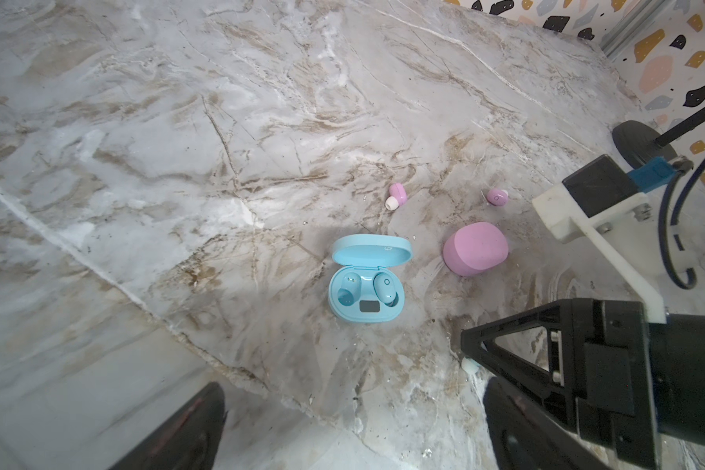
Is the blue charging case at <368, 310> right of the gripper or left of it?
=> right
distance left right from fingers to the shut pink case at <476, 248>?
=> right by 11.1 centimeters
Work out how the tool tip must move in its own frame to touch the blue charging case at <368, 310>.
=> right by 1.3 centimeters, down by 3.6 centimeters, forward by 9.1 centimeters
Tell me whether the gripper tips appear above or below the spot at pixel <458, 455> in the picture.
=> above
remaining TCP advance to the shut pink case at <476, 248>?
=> 14.4 centimeters
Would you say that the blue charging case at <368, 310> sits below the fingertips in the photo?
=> no
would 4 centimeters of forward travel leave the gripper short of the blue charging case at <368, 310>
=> yes
